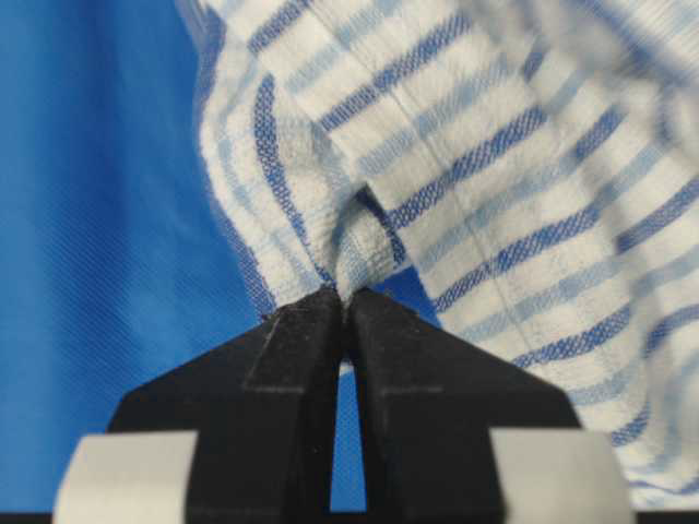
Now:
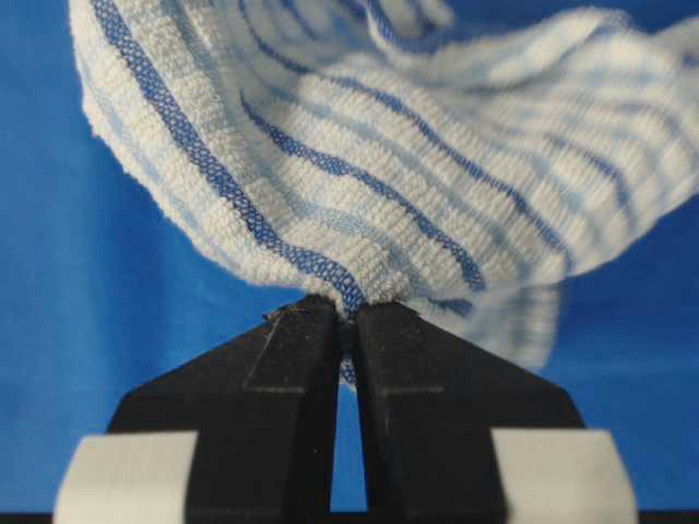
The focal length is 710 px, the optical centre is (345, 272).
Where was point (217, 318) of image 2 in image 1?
[189, 257]
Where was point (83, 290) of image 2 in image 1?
[25, 216]
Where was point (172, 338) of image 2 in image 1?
[132, 280]
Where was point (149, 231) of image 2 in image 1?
[107, 147]
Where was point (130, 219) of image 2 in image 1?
[84, 131]
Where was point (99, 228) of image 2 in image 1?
[46, 140]
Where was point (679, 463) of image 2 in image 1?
out of view
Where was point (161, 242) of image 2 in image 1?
[121, 161]
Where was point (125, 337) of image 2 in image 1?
[75, 276]
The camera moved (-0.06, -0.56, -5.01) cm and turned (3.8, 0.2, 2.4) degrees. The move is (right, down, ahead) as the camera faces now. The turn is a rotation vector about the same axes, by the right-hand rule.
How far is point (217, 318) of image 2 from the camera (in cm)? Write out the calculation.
Same point in image 1: (189, 257)
Lens distortion: small
Without the rotation = (189, 257) rotated by (-3.8, -0.2, -2.4) degrees = (187, 311)
Disparity in x = 187 - 217 = -30 px
Pixels from centre = 187 - 345 = -158 px
Depth = (focal length · move right - pixels from centre · move ahead) / disparity = (710 · (-0.06) - (-158) · (-5.01)) / (-30) = (-42.6 - 791.58) / (-30) = -834.18 / (-30) = 27.8 cm
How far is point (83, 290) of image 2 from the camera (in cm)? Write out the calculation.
Same point in image 1: (25, 216)
Lens distortion: small
Without the rotation = (25, 216) rotated by (-3.8, -0.2, -2.4) degrees = (22, 277)
Disparity in x = 22 - 83 = -61 px
Pixels from centre = 22 - 345 = -323 px
Depth = (focal length · move right - pixels from centre · move ahead) / disparity = (710 · (-0.06) - (-323) · (-5.01)) / (-61) = (-42.6 - 1618.23) / (-61) = -1660.83 / (-61) = 27.2 cm
